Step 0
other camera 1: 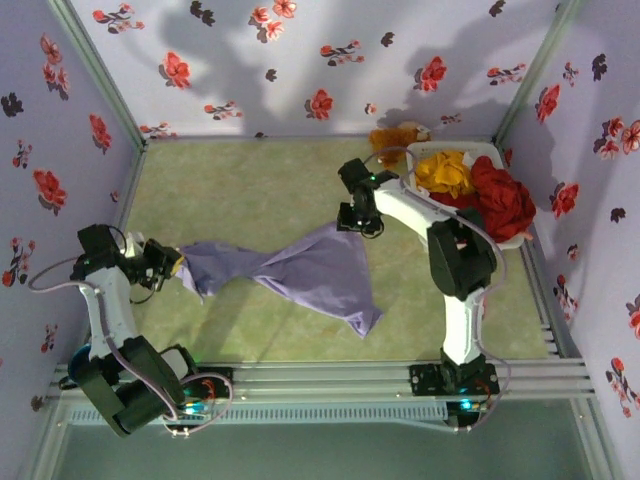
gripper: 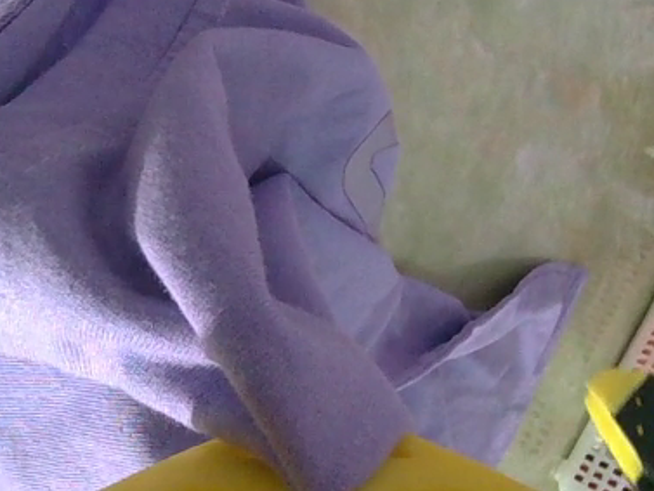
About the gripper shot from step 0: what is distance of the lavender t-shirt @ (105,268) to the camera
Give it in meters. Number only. 0.095
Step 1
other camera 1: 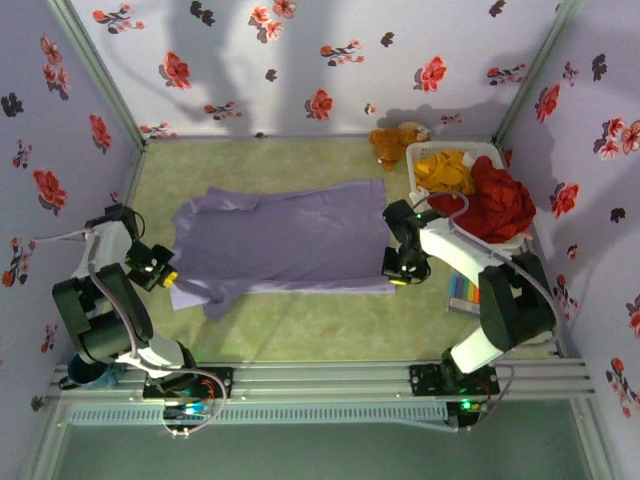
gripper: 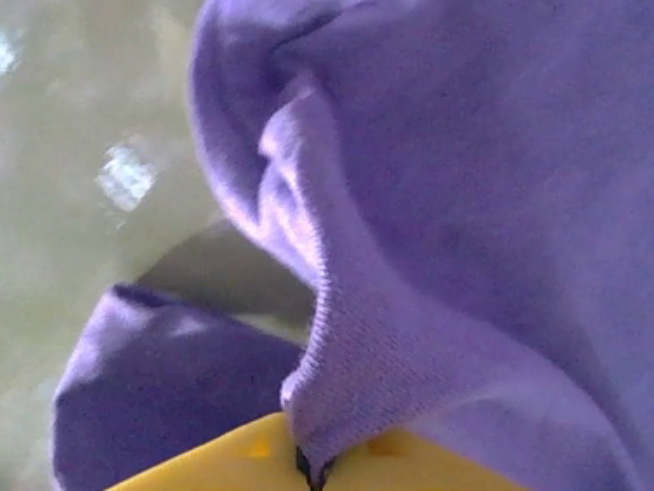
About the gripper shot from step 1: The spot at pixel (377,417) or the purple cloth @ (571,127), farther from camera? purple cloth @ (571,127)
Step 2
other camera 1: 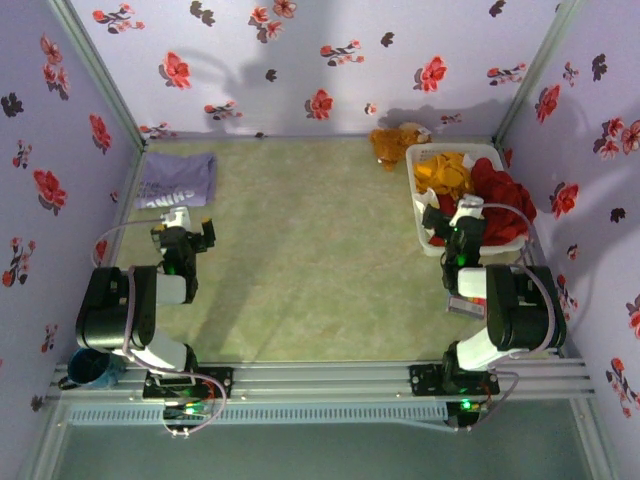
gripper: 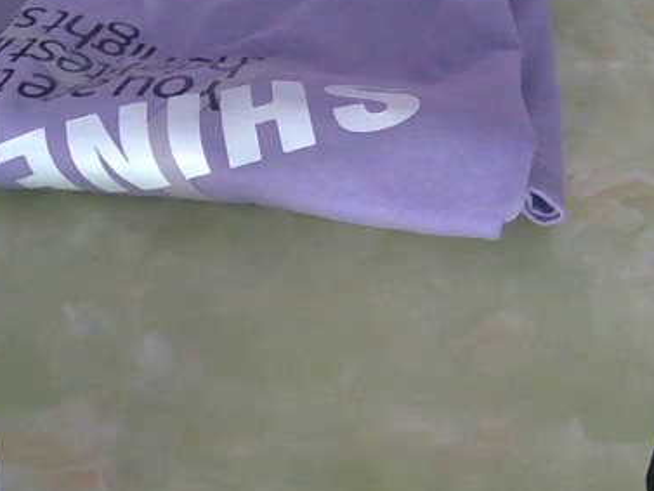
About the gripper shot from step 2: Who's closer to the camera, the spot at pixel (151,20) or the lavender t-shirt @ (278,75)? lavender t-shirt @ (278,75)
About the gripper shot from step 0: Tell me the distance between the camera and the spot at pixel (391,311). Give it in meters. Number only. 0.301
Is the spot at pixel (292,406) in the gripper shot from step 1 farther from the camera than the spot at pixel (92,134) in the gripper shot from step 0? no
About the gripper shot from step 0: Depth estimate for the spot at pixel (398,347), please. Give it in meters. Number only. 0.335
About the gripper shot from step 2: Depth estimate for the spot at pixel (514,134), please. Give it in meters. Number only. 0.192
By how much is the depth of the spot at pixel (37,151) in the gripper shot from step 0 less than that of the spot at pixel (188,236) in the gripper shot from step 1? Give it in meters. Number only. 0.029
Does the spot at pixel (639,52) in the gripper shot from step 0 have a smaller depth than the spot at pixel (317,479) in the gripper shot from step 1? no
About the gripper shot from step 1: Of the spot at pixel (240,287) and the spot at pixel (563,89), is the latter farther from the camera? no
